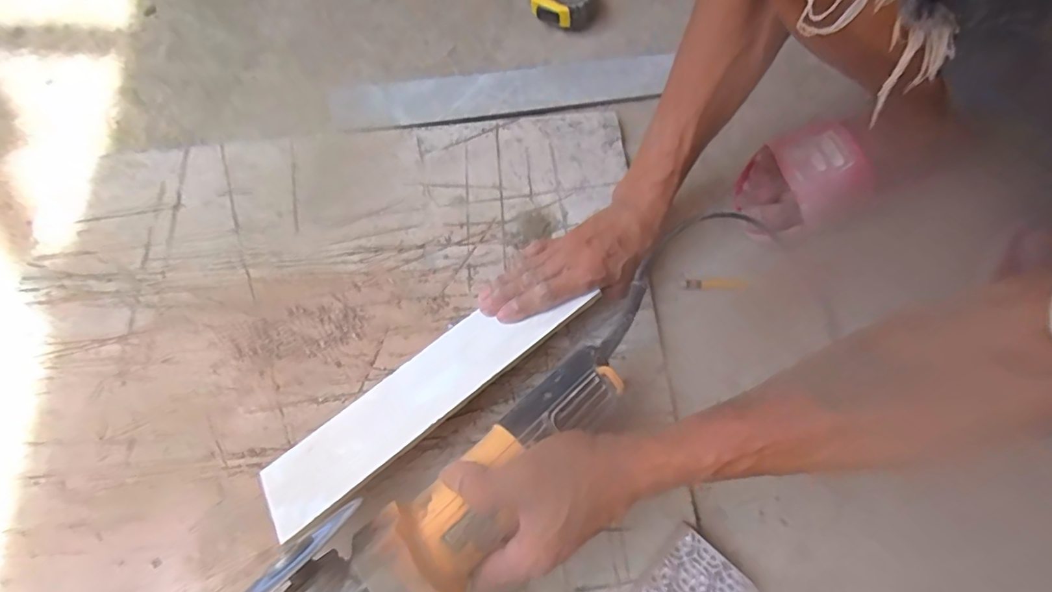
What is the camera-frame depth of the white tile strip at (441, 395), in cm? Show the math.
Edge pixels: (275, 533), (597, 291)
Real size across the view ≈ 32.2 cm
Size in the image = √((597 - 275)² + (533 - 291)²) = 403 px
Focal length ≈ 510 px
Distance = focal length · real size / size in the image = 510 · 32.2 / 403 = 40.7 cm
